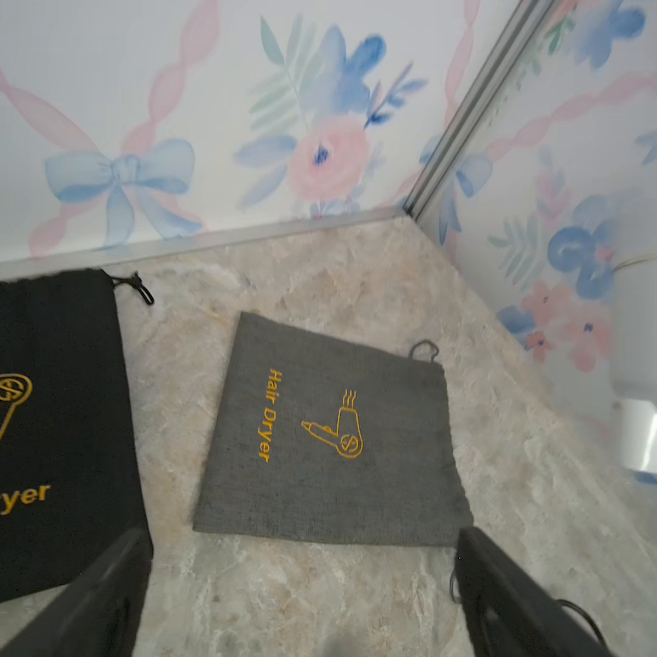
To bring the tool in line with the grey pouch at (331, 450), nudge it right.
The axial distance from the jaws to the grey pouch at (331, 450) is 21 cm.
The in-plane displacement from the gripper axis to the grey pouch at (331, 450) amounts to 3 cm right and 17 cm down.
